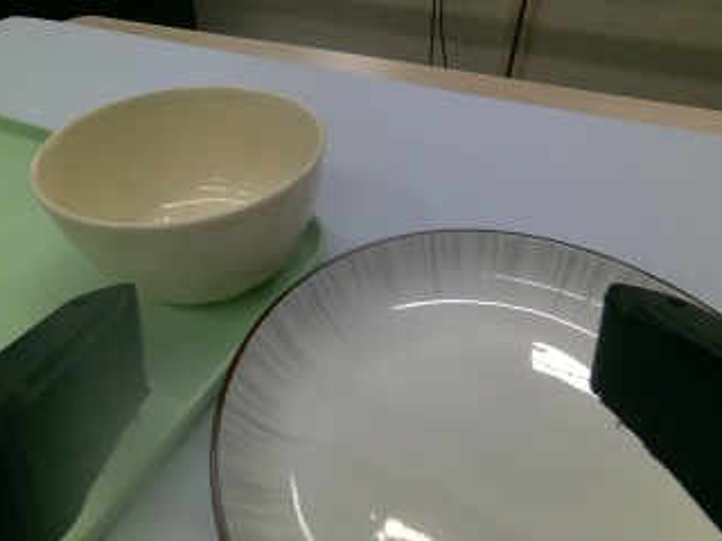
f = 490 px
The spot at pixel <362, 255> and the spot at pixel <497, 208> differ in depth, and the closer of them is the spot at pixel <362, 255>.
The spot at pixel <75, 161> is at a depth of two hundred twelve millimetres.
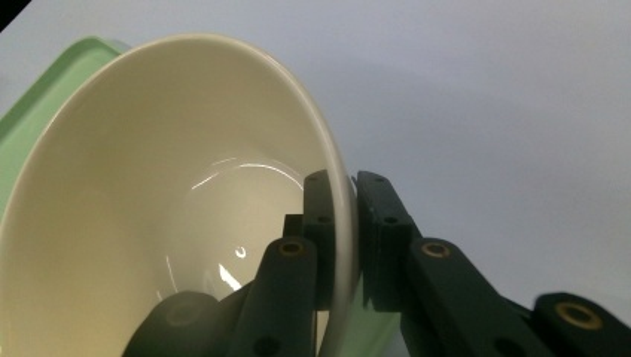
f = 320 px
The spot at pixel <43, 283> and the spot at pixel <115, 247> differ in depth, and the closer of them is the spot at pixel <43, 283>.
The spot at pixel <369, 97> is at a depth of two hundred two millimetres.
